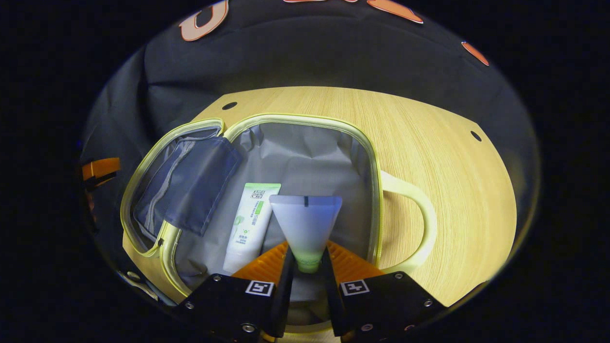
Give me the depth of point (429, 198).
I'd say 193 mm.

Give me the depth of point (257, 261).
I'd say 93 mm.

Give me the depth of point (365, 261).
I'd say 89 mm.

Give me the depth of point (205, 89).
I'd say 461 mm.

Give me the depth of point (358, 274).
I'd say 75 mm.

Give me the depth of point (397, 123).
I'd say 308 mm.

